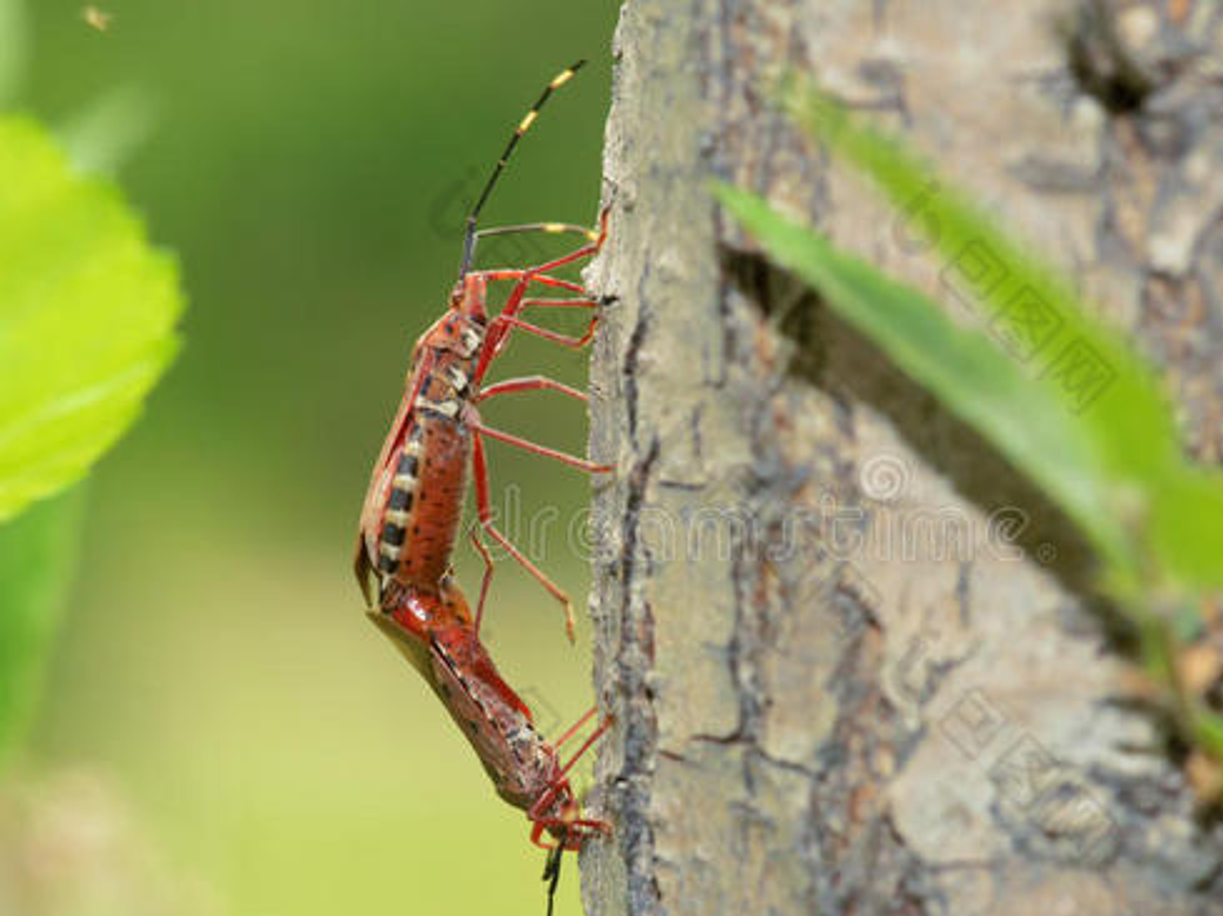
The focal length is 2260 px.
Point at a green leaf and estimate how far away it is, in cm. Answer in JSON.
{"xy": [946, 366], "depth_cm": 12.5}
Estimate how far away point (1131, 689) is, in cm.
14.7
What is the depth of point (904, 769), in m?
0.15
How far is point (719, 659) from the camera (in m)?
0.16
